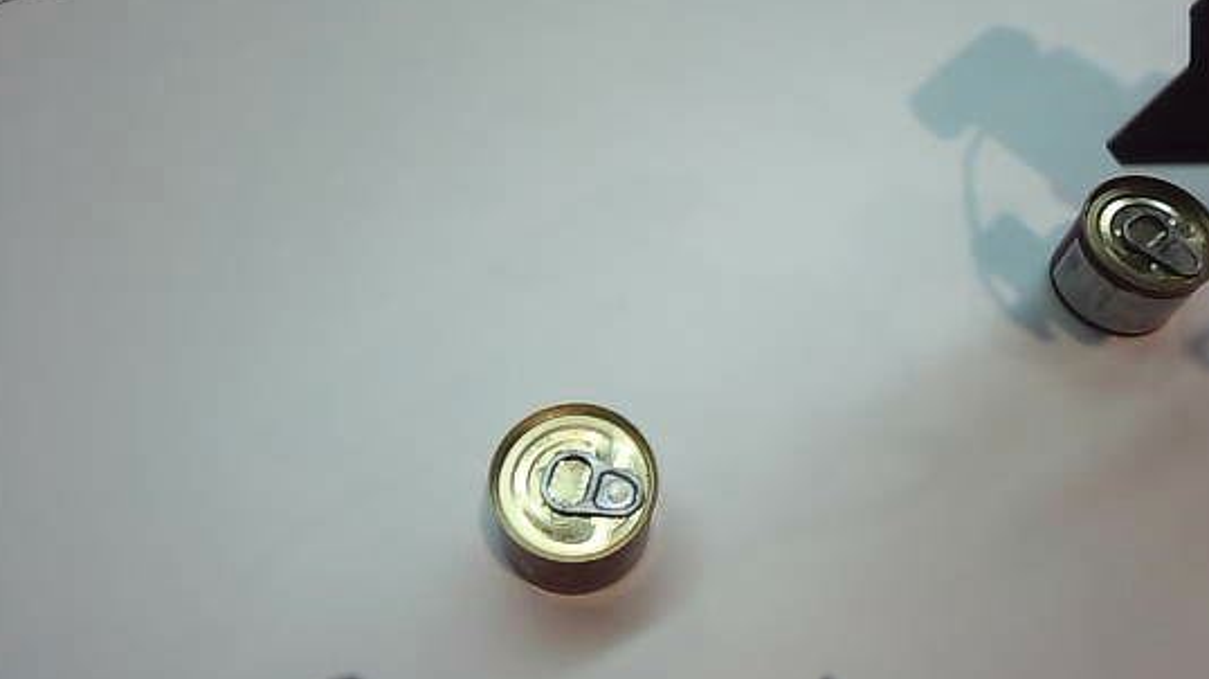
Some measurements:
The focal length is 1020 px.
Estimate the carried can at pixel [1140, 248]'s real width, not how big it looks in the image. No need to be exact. ~6 cm.
